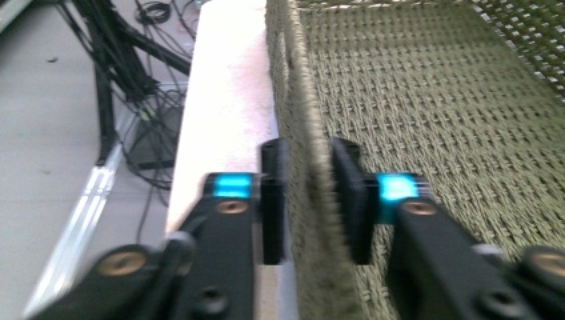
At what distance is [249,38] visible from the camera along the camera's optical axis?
0.36 meters

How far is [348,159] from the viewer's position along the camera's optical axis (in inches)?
3.56

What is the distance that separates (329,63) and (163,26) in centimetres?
158.3

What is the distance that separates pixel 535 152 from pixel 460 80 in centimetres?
9.2

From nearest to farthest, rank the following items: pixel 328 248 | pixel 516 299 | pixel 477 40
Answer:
1. pixel 516 299
2. pixel 328 248
3. pixel 477 40

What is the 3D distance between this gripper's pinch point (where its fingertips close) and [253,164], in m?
0.15

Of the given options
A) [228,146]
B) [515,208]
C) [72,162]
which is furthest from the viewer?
[72,162]

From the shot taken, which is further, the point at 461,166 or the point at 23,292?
the point at 23,292

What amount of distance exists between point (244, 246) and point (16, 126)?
1505 millimetres

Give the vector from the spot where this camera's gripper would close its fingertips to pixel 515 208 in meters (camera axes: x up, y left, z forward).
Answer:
(-0.028, -0.158, 0.094)

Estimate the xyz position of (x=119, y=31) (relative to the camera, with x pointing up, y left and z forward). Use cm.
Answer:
(42.7, 54.4, 95.5)

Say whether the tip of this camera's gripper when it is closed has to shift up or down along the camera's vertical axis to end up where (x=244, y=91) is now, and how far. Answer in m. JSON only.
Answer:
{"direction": "up", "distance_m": 0.081}

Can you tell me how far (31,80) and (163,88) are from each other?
2.232 feet

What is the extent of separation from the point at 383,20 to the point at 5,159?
4.376 feet

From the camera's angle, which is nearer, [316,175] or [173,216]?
[316,175]

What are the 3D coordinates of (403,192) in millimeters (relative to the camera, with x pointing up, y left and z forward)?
(-9, -33, 80)

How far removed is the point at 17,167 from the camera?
1.02 m

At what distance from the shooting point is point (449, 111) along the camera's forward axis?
0.26m

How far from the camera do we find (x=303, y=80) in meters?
0.12

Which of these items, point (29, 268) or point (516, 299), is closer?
point (516, 299)

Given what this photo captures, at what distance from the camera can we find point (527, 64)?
29.3cm

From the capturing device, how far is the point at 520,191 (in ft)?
0.70

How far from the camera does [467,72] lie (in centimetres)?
28.8

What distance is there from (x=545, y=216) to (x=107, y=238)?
100.9 cm

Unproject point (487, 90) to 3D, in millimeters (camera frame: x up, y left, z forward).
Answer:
(66, -195, 273)

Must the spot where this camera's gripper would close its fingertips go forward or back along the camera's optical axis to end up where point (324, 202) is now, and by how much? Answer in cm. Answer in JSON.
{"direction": "back", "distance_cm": 2.8}

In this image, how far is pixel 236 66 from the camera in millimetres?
333
